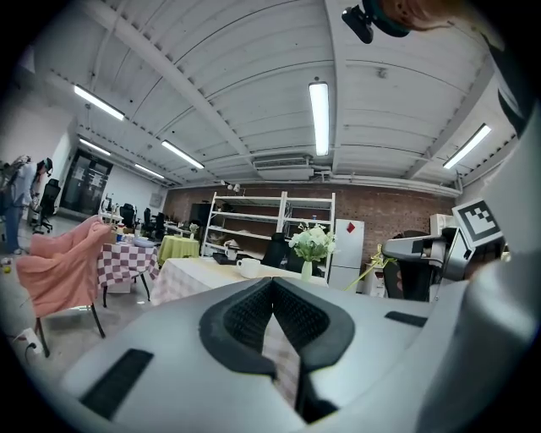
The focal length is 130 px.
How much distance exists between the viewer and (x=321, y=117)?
4.212ft

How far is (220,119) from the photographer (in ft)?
5.982

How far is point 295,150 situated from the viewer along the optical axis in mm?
2396

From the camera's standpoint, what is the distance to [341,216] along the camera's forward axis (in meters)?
2.727

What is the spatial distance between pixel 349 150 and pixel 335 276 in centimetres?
243.7

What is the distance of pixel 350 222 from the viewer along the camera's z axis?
2.085 metres

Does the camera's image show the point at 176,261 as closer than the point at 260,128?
Yes

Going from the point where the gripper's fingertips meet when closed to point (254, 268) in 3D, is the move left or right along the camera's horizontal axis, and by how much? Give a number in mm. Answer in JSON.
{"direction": "left", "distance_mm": 92}

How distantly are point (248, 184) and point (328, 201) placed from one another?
2.405 m

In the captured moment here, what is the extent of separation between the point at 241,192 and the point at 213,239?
55.86 inches

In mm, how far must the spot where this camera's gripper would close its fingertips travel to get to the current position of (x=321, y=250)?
584

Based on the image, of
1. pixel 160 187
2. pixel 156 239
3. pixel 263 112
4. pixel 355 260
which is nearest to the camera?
pixel 263 112

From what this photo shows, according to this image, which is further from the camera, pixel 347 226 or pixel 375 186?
pixel 375 186

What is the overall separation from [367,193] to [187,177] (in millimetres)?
6062

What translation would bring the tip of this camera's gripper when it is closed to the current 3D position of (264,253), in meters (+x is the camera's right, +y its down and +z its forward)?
(-0.169, 0.852, 2.902)

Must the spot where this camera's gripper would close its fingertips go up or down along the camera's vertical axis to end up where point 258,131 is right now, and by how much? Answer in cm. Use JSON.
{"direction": "up", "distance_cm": 165.1}

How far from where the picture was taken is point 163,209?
500.8cm

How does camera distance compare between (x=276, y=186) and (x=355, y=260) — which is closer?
(x=355, y=260)

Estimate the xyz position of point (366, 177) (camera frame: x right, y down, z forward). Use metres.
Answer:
(2.035, -0.829, 2.282)

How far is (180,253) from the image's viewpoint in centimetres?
171.7

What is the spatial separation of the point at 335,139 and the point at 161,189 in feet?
22.030

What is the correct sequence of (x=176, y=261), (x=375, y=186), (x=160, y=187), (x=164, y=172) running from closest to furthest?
(x=176, y=261) < (x=375, y=186) < (x=164, y=172) < (x=160, y=187)

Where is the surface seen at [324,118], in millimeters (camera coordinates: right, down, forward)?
(660, -1205, 1285)

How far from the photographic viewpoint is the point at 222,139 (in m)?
2.455

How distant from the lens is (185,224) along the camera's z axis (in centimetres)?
394.9

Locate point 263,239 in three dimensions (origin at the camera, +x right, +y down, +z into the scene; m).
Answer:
(-0.185, 0.586, 3.097)

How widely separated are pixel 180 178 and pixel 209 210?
2651 millimetres
